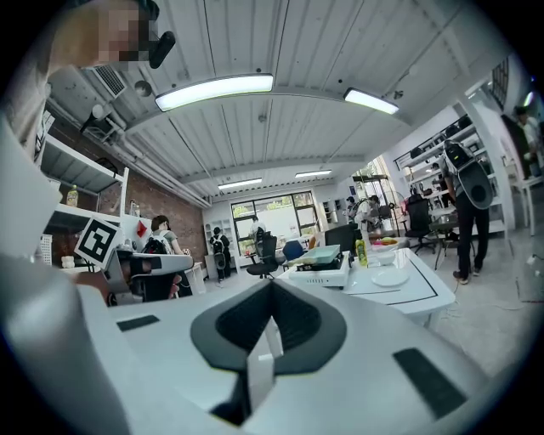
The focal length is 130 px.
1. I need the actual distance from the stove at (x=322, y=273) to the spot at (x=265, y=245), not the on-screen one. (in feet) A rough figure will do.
The distance is about 7 feet.
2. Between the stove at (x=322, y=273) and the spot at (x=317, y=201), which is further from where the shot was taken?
That would be the spot at (x=317, y=201).
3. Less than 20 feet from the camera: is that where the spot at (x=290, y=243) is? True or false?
True.
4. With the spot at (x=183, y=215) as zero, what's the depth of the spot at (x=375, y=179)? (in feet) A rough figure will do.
Close to 6 feet.
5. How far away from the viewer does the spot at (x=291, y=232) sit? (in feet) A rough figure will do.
The depth is 15 feet.
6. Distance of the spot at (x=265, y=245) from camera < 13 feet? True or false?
True.
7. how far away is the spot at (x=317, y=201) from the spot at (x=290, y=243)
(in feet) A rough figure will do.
Estimated: 8 feet.
